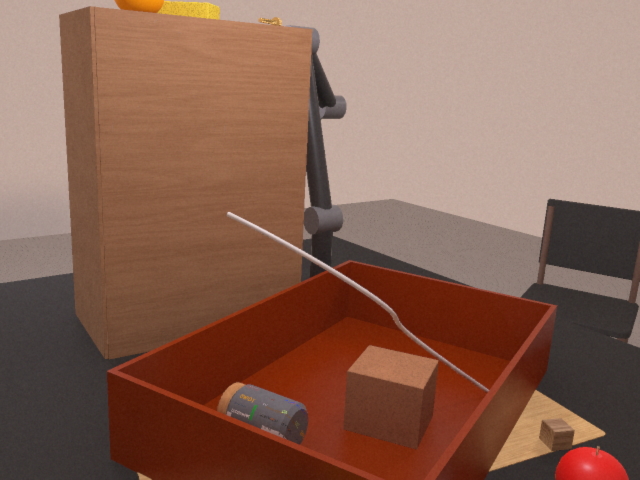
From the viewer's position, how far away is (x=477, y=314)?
109.7 cm

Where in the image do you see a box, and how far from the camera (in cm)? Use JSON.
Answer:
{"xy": [390, 396], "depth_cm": 80.3}

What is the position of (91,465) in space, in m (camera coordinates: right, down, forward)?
(-0.278, 0.275, 0.744)

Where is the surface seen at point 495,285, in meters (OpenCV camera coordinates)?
(1.206, 0.313, 4.197)

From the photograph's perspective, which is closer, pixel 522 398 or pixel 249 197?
pixel 522 398

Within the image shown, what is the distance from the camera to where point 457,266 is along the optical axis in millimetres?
4591

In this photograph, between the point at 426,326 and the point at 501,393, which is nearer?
the point at 501,393

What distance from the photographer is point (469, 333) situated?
111.2 centimetres

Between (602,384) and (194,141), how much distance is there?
78.9cm

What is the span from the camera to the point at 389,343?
44.41 inches

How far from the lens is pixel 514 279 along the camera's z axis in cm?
435.1

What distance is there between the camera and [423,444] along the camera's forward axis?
81.8 cm

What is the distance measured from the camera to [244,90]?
1.031 meters

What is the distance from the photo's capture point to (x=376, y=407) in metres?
0.814

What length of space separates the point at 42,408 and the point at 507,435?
650 mm

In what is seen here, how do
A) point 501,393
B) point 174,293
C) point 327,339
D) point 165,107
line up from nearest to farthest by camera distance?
point 501,393 < point 165,107 < point 174,293 < point 327,339

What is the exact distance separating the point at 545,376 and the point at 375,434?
37.6 centimetres

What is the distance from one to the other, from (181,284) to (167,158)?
219 mm
